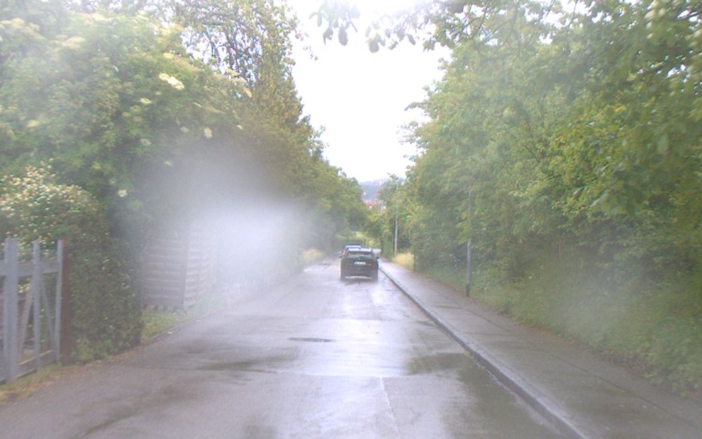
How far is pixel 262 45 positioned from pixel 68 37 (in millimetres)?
16293

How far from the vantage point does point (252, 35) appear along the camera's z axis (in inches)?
1269

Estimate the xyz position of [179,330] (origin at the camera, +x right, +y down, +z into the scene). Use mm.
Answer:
(-3042, 1873, 20361)

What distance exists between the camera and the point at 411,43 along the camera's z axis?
13.7 m

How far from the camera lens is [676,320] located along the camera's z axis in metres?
14.3

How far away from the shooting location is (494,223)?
30436mm

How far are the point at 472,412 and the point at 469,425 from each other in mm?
694

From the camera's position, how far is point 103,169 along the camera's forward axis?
15.0m

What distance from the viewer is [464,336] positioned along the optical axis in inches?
783

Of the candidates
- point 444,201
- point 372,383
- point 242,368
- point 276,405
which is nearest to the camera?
point 276,405

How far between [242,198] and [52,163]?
14428 mm

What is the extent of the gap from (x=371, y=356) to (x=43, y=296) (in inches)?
213

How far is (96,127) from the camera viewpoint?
49.3 feet

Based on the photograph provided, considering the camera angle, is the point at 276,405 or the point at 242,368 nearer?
the point at 276,405

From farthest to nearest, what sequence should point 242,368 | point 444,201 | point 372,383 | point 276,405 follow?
point 444,201 > point 242,368 > point 372,383 > point 276,405

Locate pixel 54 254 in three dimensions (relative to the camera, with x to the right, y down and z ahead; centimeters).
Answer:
(-350, 40, 1364)

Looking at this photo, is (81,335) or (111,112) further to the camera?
(111,112)

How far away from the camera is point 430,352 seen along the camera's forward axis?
17771mm

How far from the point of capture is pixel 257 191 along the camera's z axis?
3064 cm

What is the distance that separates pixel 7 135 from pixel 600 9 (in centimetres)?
817

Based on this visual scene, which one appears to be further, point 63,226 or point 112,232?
point 112,232

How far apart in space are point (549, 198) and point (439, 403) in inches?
334

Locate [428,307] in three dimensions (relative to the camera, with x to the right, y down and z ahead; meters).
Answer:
(1.96, 2.11, 28.68)
